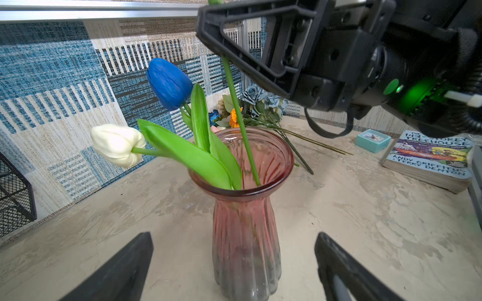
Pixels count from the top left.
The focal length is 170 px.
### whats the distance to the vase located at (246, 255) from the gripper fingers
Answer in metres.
about 0.114 m

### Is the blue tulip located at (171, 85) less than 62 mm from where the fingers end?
no

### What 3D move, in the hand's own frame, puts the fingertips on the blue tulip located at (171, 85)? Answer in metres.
left: 0.049 m, up: 0.066 m, forward: 0.091 m

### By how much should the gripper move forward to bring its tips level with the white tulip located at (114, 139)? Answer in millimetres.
about 65 mm

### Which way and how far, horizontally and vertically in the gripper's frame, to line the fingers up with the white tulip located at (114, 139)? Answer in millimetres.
left: 93 mm, up: 30 mm

